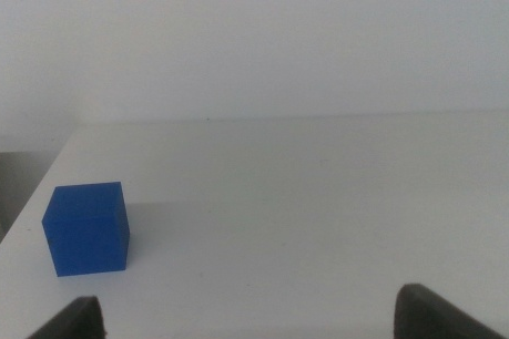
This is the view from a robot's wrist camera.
Projected onto the approach axis, the distance from the fingertips to the dark-blue matte cube at pixel (84, 222) comes to twenty-three centimetres.
Relative to my fingers, the dark-blue matte cube at pixel (84, 222) is on my left.
